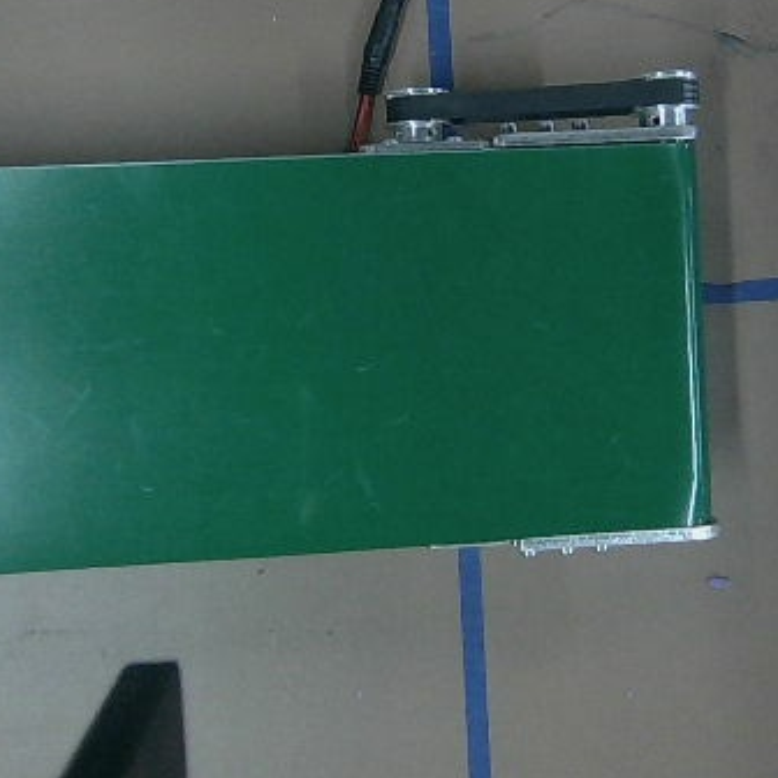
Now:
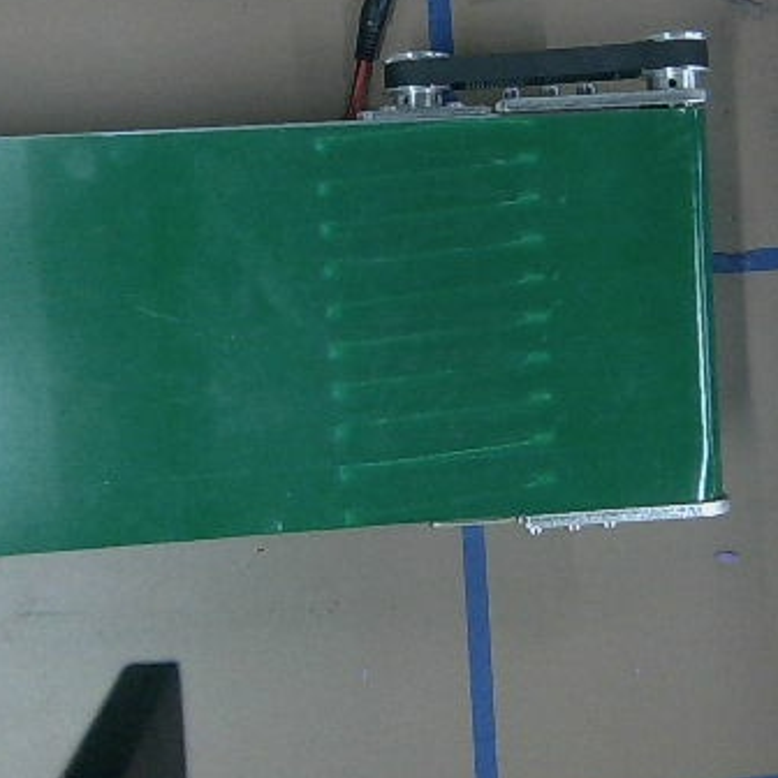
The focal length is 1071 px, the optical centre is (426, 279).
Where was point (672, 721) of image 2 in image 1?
[664, 744]
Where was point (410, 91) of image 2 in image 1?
[411, 125]
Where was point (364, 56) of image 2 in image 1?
[367, 91]
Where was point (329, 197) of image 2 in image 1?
[334, 227]
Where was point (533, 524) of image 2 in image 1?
[527, 547]
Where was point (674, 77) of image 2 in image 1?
[666, 114]
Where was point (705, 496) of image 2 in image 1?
[694, 521]
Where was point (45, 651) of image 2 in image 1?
[49, 669]
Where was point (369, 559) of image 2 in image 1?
[368, 580]
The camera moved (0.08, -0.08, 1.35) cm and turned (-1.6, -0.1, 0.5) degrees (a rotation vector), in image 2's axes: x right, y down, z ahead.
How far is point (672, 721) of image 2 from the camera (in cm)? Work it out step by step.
Same point in image 1: (664, 744)
Lens distortion: small
Without the rotation = (664, 744) rotated by (1.6, 0.1, -0.5) degrees = (667, 707)
Disparity in y = 707 - 721 = -14 px
Pixels from centre = 707 - 279 = 428 px
Depth = (focal length * move down - pixels from centre * move ahead) / disparity = (1071 * (-0.08) - 428 * 1.35) / (-14) = (-85.68 - 577.8) / (-14) = -663.48 / (-14) = 47.4 cm
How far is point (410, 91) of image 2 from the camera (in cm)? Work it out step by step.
Same point in image 1: (411, 125)
Lens distortion: small
Without the rotation = (411, 125) rotated by (1.6, 0.1, -0.5) degrees = (411, 94)
Disparity in y = 94 - 91 = 3 px, too small to triangulate
Estimated depth ≈ 41.4 cm
